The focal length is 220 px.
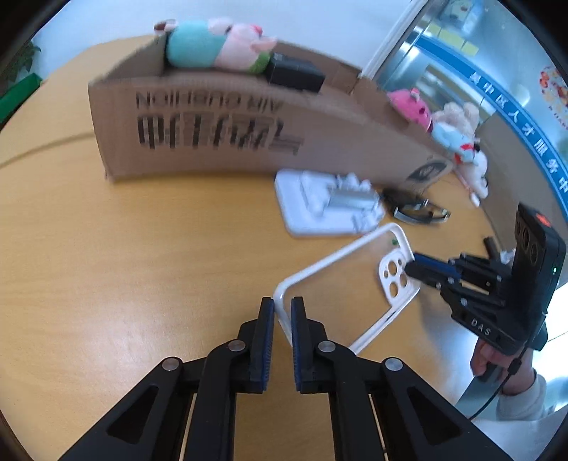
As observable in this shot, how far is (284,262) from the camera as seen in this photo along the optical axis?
164mm

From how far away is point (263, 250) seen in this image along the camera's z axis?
16.2cm

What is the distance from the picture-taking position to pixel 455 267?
163 mm

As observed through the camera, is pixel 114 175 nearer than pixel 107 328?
No

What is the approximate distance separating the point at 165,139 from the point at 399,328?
0.252 meters

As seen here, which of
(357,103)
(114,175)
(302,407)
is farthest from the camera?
(357,103)

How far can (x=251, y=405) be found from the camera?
108 millimetres

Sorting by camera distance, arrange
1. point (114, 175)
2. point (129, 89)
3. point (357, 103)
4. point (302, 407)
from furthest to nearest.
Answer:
point (357, 103)
point (114, 175)
point (302, 407)
point (129, 89)

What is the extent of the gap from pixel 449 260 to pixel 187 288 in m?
0.234

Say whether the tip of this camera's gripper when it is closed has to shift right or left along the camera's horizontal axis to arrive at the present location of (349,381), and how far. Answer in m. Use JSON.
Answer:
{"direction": "right", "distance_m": 0.021}

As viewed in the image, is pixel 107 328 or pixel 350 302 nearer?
pixel 107 328

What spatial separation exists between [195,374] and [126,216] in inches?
5.11

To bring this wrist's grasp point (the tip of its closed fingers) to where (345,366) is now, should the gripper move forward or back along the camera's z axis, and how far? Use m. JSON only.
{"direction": "back", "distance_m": 0.064}

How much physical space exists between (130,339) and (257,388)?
93mm

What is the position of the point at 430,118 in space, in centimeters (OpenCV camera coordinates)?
(43.9, -38.2, 46.3)

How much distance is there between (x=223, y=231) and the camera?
15.8 centimetres

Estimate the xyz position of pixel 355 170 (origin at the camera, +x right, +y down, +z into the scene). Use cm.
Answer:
(7.8, -8.3, 22.1)

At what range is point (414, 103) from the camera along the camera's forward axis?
0.444 m

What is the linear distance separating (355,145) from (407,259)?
12.3cm

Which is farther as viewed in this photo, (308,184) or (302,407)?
(308,184)

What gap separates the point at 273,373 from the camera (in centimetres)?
12.2

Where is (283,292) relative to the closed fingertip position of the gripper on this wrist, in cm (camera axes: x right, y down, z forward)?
(0.0, -0.4, 1.2)

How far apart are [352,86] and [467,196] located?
484mm

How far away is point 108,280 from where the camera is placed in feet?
0.362

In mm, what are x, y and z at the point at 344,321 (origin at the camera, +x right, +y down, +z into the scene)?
(47, 59, 158)

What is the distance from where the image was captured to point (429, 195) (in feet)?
1.116

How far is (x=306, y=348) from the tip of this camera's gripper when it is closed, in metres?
0.052
